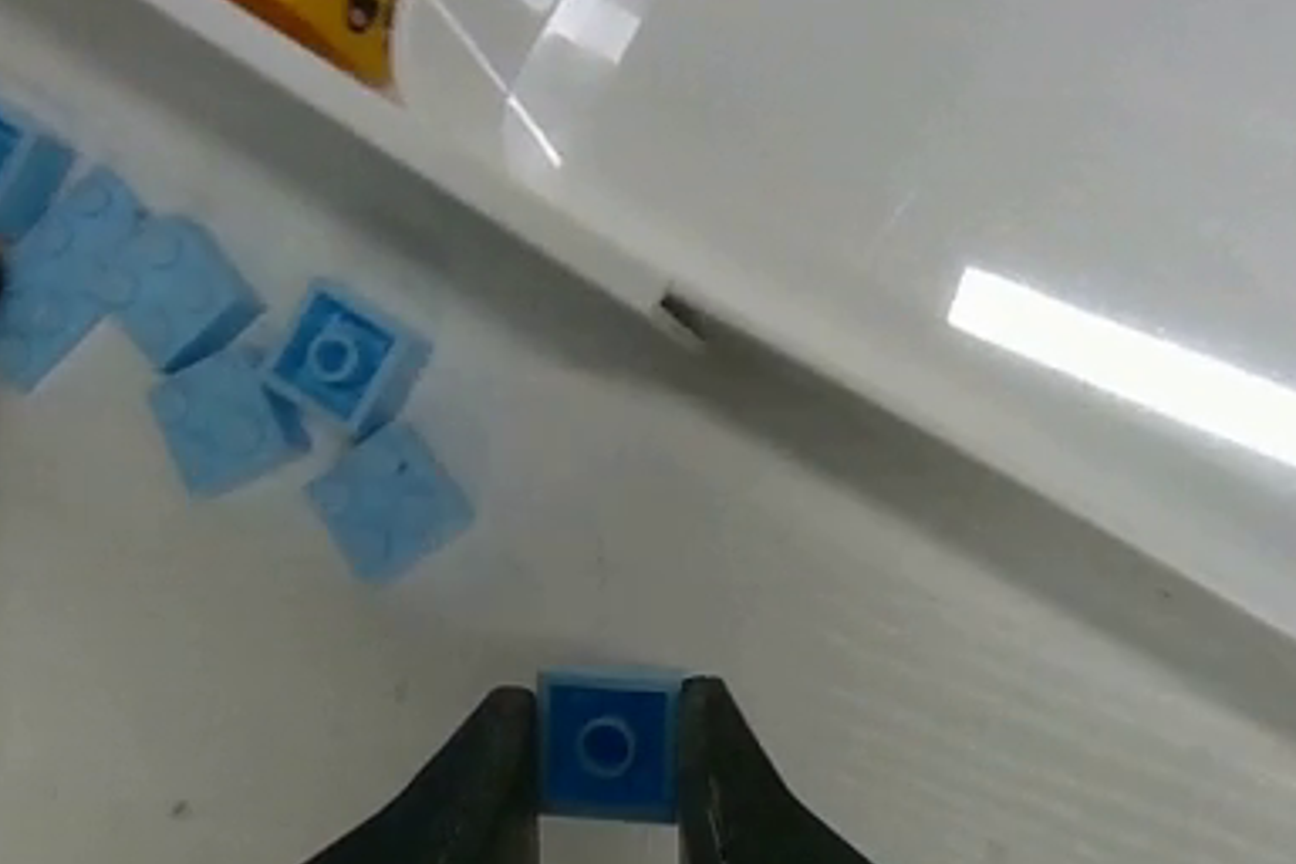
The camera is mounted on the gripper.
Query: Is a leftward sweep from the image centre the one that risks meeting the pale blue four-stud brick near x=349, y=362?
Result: Yes.
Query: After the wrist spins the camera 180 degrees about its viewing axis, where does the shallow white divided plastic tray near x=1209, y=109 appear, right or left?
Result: Left.
